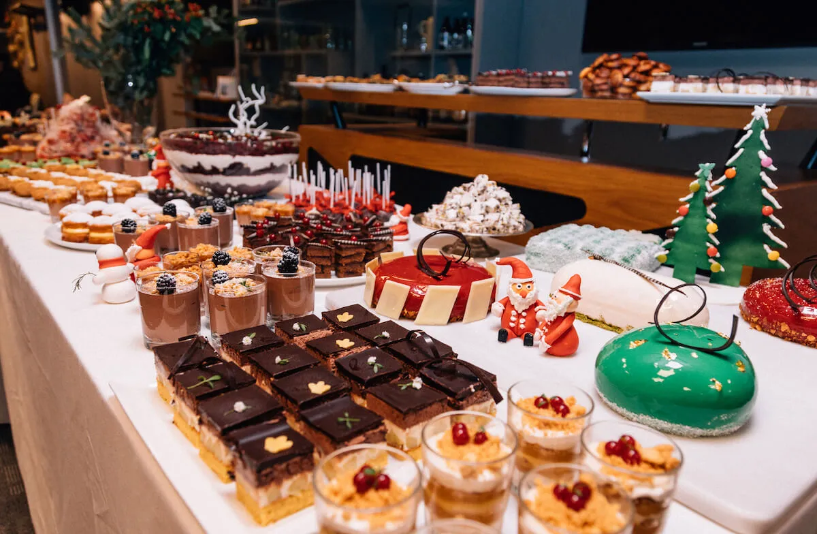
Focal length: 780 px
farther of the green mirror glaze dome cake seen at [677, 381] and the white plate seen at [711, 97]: the white plate
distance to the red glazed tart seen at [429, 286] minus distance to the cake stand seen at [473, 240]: -0.4 meters
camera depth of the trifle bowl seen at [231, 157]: 1.8 meters
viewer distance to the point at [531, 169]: 1.7 meters
